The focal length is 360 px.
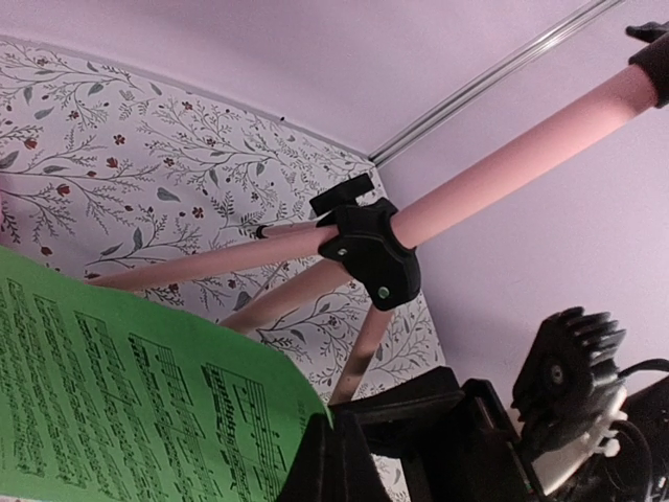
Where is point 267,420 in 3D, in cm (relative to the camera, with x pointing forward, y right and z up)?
(10.3, -2.1, -5.6)

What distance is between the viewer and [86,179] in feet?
1.080

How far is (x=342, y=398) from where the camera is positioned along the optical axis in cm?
20.1

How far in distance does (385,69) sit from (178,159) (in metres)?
0.430

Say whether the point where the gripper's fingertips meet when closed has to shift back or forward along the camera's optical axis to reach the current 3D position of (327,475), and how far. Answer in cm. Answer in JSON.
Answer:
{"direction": "back", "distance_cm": 2.9}

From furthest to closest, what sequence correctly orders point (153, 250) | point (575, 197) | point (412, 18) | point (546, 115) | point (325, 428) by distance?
point (546, 115), point (575, 197), point (412, 18), point (153, 250), point (325, 428)

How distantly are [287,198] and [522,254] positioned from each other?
0.465m

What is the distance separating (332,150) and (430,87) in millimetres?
259

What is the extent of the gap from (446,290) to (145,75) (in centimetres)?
70.4

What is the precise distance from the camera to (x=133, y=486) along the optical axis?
0.372ft

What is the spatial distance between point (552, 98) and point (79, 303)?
82.5cm

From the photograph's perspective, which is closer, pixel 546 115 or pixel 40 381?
pixel 40 381

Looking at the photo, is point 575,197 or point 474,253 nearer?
point 575,197

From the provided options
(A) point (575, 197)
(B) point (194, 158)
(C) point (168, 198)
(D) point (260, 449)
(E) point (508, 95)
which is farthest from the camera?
(E) point (508, 95)

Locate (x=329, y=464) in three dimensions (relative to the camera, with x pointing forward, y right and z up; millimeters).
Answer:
(68, 0, -48)

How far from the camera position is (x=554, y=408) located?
10.5 cm

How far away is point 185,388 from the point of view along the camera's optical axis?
106 mm

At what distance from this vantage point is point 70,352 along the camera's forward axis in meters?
0.111

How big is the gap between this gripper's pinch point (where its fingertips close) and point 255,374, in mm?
28

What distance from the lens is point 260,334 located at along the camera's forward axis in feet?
1.367

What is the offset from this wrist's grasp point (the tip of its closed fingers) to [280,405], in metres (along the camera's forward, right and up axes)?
(0.008, -0.016, 0.003)

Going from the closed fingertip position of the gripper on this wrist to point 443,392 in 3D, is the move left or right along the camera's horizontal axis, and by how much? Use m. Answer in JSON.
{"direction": "right", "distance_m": 0.055}

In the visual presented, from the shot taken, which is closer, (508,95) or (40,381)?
(40,381)

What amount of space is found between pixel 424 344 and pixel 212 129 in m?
0.545

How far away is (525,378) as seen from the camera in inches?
5.06

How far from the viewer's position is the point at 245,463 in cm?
10.7

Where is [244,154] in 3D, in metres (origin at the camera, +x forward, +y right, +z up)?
(0.538, -0.138, 0.145)
